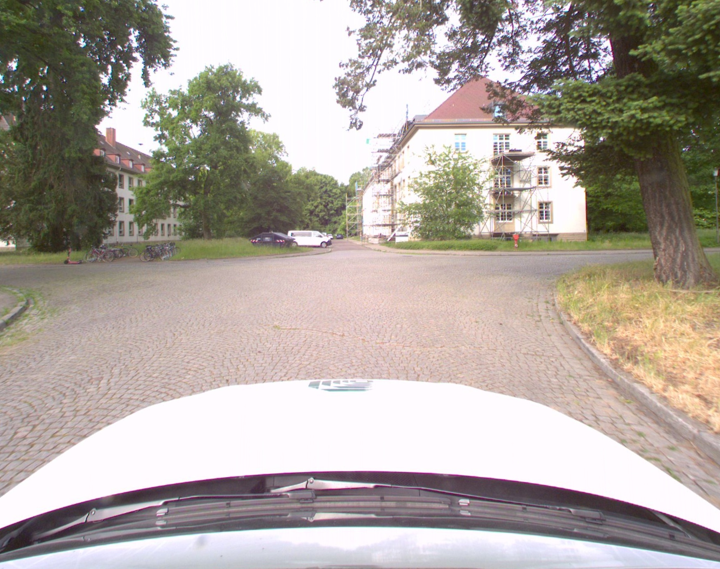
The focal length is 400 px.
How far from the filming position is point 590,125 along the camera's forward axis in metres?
5.84

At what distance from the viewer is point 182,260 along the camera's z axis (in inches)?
1016

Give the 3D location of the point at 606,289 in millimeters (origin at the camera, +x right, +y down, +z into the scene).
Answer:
(4463, 50, 7669)

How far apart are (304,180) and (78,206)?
48.3m

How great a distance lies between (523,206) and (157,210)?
1504 inches

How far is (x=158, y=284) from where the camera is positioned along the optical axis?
12.9 m

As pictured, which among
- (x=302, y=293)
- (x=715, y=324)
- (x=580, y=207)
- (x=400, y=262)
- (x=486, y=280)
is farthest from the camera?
(x=580, y=207)

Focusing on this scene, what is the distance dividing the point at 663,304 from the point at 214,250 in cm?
2638

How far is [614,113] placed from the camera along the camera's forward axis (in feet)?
18.4

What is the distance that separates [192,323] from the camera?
680 cm

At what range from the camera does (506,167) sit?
39626mm

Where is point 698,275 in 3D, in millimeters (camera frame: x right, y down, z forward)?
(5679, -203, 7162)

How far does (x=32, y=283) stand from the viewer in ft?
47.7

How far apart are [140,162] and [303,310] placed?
78560 mm

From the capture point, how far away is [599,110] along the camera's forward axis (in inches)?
220

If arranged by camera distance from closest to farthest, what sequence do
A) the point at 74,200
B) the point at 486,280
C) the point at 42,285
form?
the point at 486,280
the point at 42,285
the point at 74,200

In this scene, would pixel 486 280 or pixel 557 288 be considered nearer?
pixel 557 288

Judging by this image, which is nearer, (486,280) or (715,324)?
(715,324)

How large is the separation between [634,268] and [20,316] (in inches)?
569

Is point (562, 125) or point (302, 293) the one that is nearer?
point (562, 125)

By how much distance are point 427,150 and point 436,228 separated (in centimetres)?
656

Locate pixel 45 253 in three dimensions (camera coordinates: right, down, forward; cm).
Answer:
(-2608, -255, 3140)

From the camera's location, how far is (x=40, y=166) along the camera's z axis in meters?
27.1
